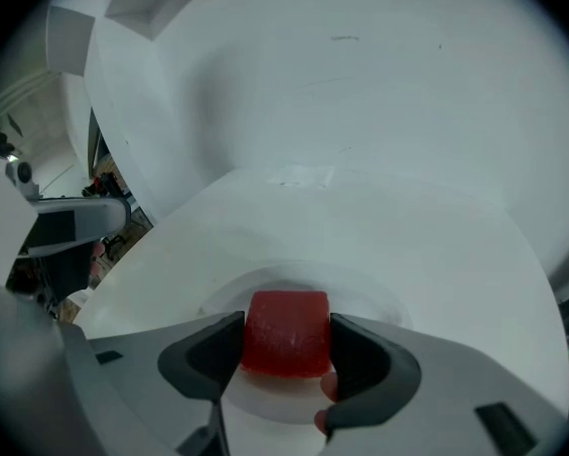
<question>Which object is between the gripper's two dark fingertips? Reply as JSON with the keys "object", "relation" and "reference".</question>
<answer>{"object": "red block", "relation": "between", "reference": "dark gripper fingertips"}</answer>
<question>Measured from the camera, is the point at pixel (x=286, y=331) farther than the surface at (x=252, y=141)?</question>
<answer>no</answer>
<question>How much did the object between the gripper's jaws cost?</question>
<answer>Can't tell from the photo.</answer>
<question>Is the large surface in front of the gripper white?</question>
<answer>Yes, it is.</answer>
